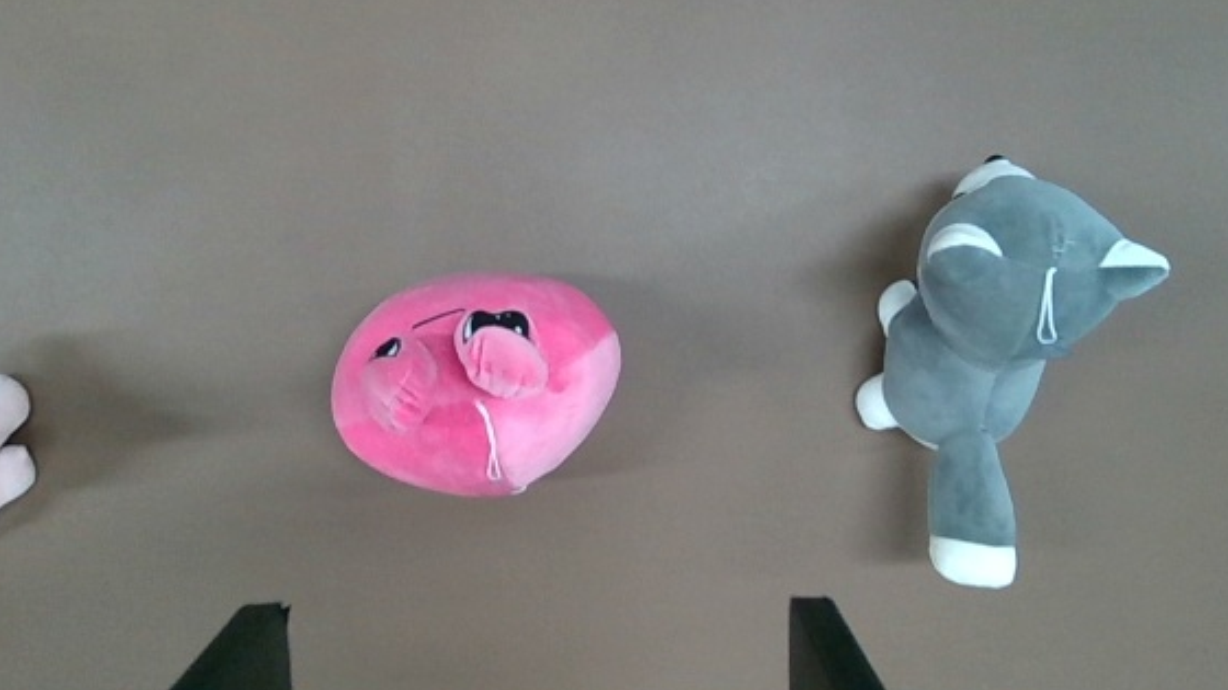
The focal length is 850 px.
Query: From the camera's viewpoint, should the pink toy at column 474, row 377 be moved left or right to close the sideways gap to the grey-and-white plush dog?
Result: right
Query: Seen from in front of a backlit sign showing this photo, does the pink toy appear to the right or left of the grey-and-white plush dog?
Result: left
